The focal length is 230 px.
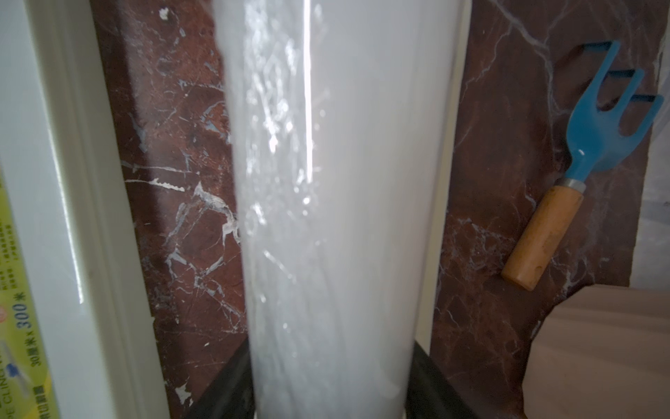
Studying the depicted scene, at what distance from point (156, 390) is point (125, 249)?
0.274 feet

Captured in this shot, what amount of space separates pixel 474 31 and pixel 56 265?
289 millimetres

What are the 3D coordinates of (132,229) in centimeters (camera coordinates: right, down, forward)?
(-11.6, 1.0, 14.0)

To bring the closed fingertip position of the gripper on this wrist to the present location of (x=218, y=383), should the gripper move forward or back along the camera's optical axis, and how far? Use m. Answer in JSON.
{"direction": "back", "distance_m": 0.036}

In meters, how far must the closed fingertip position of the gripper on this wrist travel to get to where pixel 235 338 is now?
0.093

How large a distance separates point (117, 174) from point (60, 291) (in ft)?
0.195

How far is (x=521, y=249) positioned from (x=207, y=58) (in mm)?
257

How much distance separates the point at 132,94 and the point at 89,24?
0.036 metres

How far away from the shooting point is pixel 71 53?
0.371 feet

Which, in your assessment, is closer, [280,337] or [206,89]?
[280,337]

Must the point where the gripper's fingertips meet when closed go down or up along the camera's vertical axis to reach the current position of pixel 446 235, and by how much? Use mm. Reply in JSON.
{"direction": "up", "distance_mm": 32}

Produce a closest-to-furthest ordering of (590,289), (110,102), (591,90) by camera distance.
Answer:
(110,102) < (591,90) < (590,289)

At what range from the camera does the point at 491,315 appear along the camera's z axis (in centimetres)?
20.0

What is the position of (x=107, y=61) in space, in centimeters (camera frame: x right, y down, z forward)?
(-12.4, -7.9, 13.2)

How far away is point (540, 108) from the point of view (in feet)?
0.642

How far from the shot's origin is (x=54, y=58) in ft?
0.343

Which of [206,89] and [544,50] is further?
[544,50]

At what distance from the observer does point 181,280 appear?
0.487ft

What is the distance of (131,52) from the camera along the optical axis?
13.4 centimetres

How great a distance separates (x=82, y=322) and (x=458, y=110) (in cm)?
25.7

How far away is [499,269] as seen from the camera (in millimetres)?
198

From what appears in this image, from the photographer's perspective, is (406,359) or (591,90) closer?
(406,359)

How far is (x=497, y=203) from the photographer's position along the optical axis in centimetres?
19.3

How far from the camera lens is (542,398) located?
18.6cm

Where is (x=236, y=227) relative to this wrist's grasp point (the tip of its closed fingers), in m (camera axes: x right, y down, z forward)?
(-0.060, -0.040, 0.057)

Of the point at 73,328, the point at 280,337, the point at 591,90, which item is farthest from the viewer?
the point at 591,90

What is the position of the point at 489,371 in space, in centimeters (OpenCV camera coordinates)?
(14.1, 13.0, 20.4)
